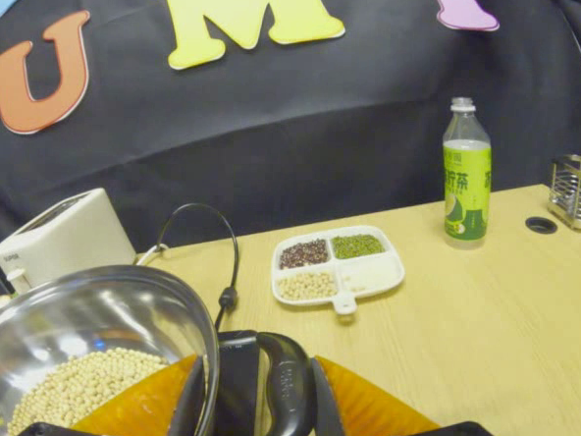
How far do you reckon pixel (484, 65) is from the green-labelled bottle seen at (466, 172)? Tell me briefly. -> Pixel (484, 65) and the green-labelled bottle seen at (466, 172) sit about 17.6 inches from each other.
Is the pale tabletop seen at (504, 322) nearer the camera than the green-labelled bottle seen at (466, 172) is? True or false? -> True
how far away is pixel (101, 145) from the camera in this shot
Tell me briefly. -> The z-distance from the camera to pixel (101, 145) is 21.9 inches.
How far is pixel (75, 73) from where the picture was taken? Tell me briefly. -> The z-distance from the camera to pixel (75, 73) is 18.7 inches.
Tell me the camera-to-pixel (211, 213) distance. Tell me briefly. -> From the viewpoint of this photo, pixel (211, 213) is 25.3 inches away.
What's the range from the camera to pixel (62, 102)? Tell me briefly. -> Along the camera's viewing axis, pixel (62, 102) is 19.4 inches out.
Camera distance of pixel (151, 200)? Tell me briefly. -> From the viewpoint of this photo, pixel (151, 200) is 24.4 inches away.
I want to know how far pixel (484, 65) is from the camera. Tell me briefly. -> Pixel (484, 65) sits 20.9 inches from the camera.
